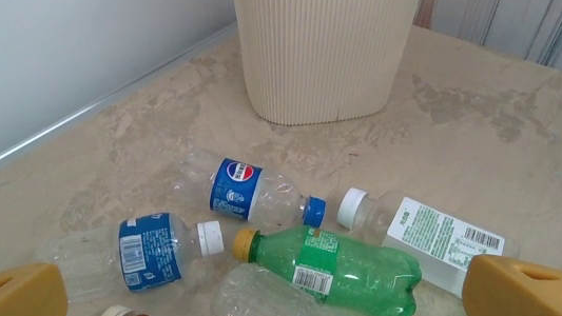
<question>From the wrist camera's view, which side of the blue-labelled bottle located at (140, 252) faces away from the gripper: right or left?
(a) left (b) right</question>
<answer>(a) left</answer>
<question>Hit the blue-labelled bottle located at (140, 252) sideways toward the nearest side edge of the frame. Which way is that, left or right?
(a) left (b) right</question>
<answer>(a) left</answer>
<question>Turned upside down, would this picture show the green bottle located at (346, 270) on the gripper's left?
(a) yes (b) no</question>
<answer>(a) yes</answer>
